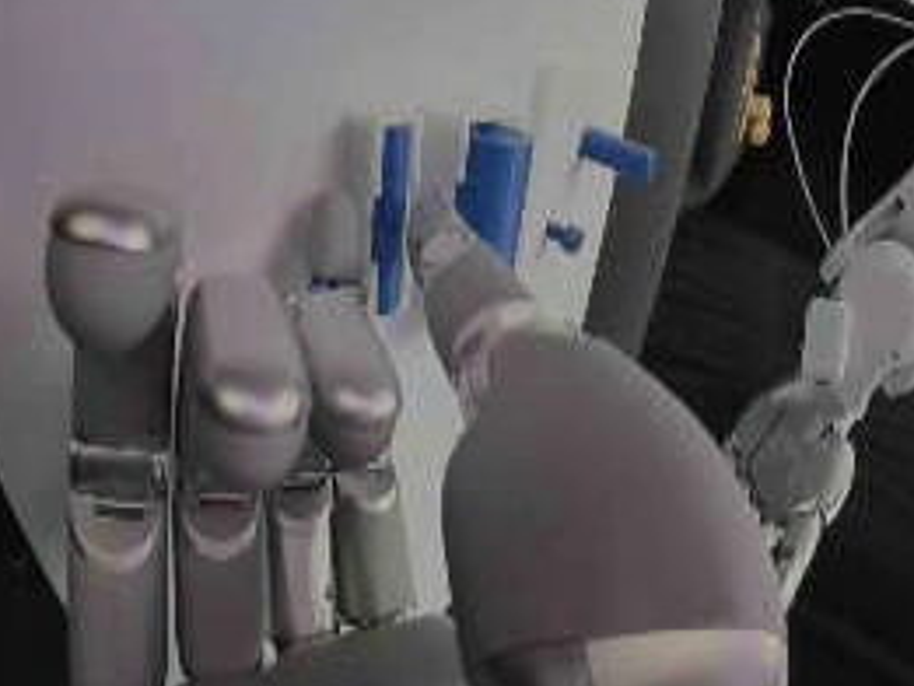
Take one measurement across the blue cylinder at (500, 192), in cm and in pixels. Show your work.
True size: about 2.2 cm
Edge pixels: (461, 187), (523, 196)
Size in the image = sqrt((523 - 461)^2 + (196 - 187)^2) = 63 px
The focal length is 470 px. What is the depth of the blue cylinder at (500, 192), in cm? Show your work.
Depth = focal length * true size / size in the image = 470 * 2.2 / 63 = 16.4 cm
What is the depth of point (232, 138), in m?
0.108
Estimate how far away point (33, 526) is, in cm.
9.7
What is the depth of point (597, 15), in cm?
22.1
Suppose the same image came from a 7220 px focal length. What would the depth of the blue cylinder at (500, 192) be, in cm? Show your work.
Depth = focal length * true size / size in the image = 7220 * 2.2 / 63 = 252.1 cm
